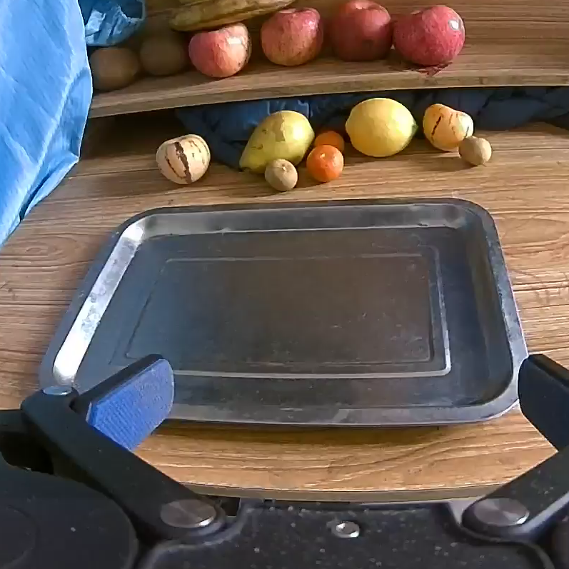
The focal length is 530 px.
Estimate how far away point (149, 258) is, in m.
0.404
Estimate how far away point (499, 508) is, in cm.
5.7
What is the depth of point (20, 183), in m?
0.440
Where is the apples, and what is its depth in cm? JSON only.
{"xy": [219, 50], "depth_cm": 49.5}
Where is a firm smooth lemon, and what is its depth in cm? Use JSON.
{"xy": [380, 126], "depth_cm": 47.3}
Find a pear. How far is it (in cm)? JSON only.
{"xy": [277, 140], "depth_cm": 46.7}
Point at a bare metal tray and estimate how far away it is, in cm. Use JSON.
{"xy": [489, 239], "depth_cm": 37.0}
